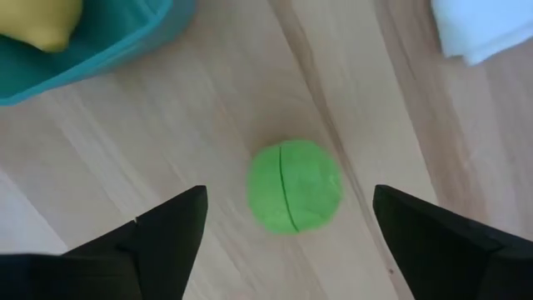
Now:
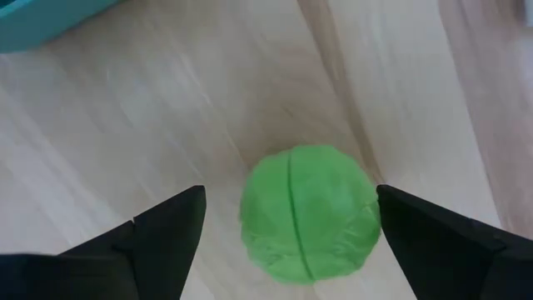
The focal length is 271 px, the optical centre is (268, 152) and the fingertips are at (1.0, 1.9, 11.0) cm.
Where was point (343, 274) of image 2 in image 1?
[317, 225]
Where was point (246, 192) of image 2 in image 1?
[249, 172]
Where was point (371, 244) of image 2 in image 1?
[332, 205]
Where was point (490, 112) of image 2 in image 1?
[425, 117]
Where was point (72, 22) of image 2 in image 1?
[131, 58]
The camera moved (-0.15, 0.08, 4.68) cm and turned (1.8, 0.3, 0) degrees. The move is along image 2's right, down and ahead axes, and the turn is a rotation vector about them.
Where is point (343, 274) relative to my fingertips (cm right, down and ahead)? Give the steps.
Match in image 1: (317, 225)
Lens distortion: small
Without the rotation = (317, 225) rotated by (-1.8, -0.3, 0) degrees = (316, 234)
Parallax in y = 234 - 274 = -40 px
Pixels from centre = 234 - 152 = 82 px
Depth = (focal length * move down - pixels from centre * move ahead) / parallax = (271 * 0.08 - 82 * 4.68) / (-40) = (21.68 - 383.76) / (-40) = -362.08 / (-40) = 9.1 cm
Right of the camera = (x - centre x) * depth / focal length = (343 - 268) * 9.1 / 271 = 2.5 cm
Down from the camera = (y - centre y) * depth / focal length = (274 - 152) * 9.1 / 271 = 4.1 cm
Offset = (right, down, depth) - fingertips = (2.5, 4.1, 9.1) - (1.0, 1.9, 11.0) = (1.5, 2.2, -1.9) cm
Would the fingertips close on that exact spot? maybe
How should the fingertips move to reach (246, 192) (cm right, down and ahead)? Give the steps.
Match in image 1: (249, 172)
Lens distortion: small
Without the rotation = (249, 172) rotated by (-1.8, -0.3, 0) degrees = (248, 181)
Parallax in y = 181 - 192 = -11 px
Pixels from centre = 181 - 152 = 29 px
Depth = (focal length * move down - pixels from centre * move ahead) / parallax = (271 * 0.08 - 29 * 4.68) / (-11) = (21.68 - 135.72) / (-11) = -114.04 / (-11) = 10.4 cm
Right of the camera = (x - centre x) * depth / focal length = (246 - 268) * 10.4 / 271 = -0.8 cm
Down from the camera = (y - centre y) * depth / focal length = (192 - 152) * 10.4 / 271 = 1.5 cm
Offset = (right, down, depth) - fingertips = (-0.8, 1.5, 10.4) - (1.0, 1.9, 11.0) = (-1.8, -0.4, -0.6) cm
Would the fingertips close on that exact spot? yes
